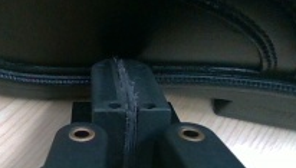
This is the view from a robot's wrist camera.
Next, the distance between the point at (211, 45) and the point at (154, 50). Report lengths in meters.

0.017 meters

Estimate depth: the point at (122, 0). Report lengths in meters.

0.104 meters

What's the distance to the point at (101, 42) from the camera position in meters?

0.096 meters

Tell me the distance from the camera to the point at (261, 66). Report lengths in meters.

0.106 meters

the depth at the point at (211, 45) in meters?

0.101 meters

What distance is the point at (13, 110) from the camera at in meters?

0.103 meters

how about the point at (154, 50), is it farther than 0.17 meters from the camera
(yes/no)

no

